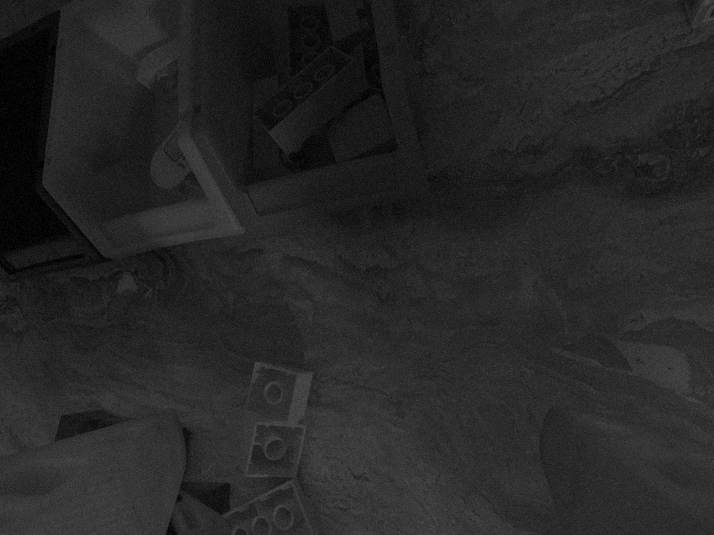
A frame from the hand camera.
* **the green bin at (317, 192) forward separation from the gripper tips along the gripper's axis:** 18 cm
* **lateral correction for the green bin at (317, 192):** left
